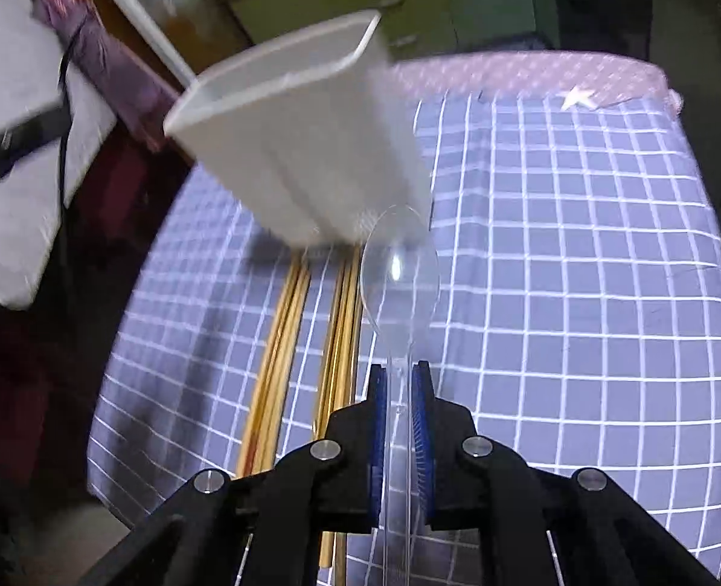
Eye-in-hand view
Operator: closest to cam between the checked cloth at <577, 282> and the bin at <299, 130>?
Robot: the bin
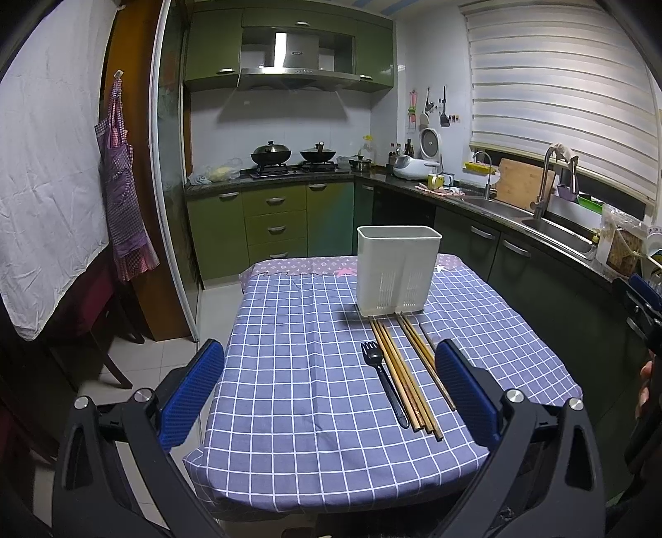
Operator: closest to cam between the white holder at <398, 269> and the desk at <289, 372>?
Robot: the desk
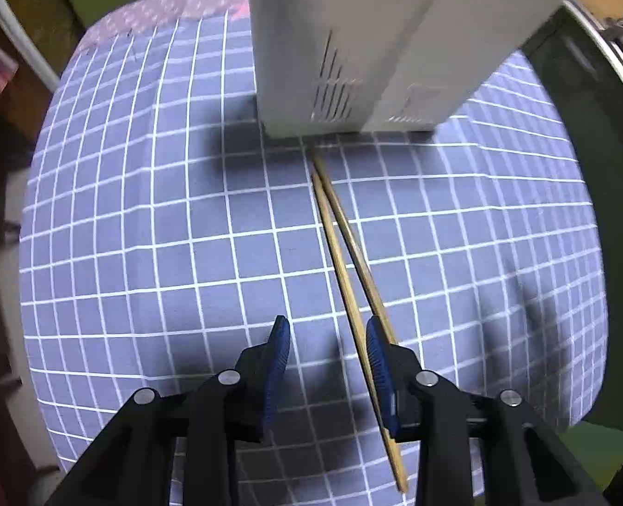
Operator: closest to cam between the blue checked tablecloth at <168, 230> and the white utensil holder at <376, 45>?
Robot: the white utensil holder
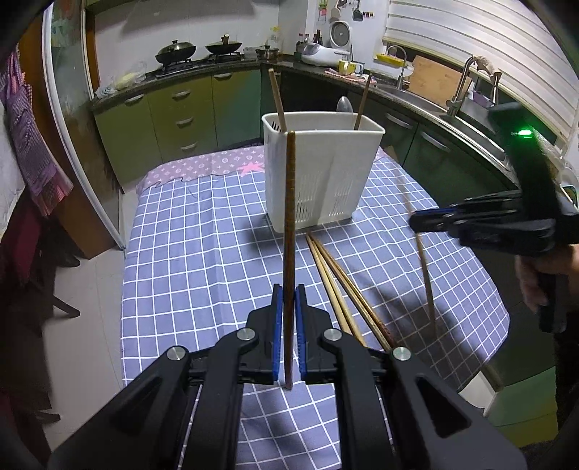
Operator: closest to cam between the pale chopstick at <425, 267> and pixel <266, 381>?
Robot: pixel <266, 381>
